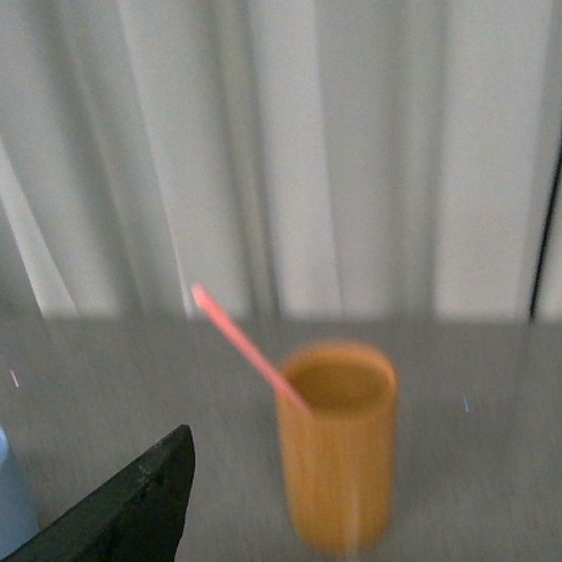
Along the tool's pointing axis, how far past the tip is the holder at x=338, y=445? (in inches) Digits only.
6.3
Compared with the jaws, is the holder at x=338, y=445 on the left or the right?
left
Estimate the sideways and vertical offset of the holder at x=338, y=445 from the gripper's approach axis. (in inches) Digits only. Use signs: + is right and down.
[-0.8, 6.0]
